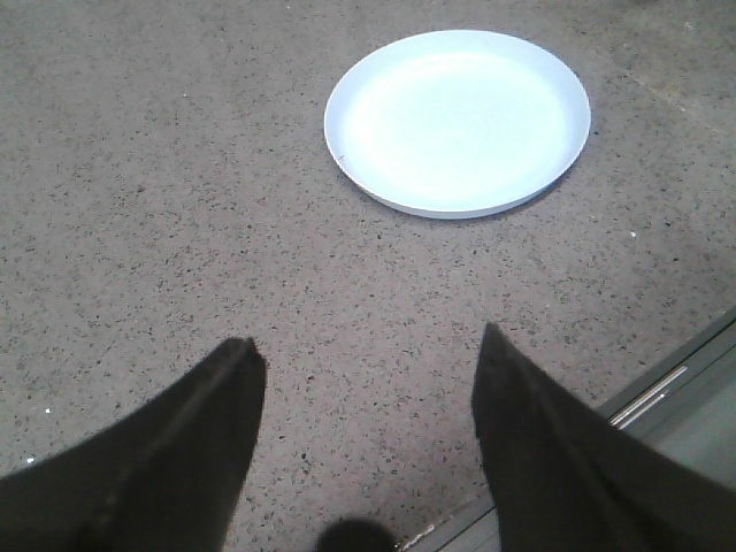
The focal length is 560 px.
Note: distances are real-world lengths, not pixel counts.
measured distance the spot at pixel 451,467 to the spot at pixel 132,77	413 millimetres
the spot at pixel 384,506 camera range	272 millimetres
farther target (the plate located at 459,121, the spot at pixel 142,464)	The plate located at 459,121
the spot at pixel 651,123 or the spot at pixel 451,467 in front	The spot at pixel 451,467
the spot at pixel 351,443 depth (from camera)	291 millimetres
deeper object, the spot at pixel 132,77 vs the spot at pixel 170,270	The spot at pixel 132,77
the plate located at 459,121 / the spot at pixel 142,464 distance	371 millimetres
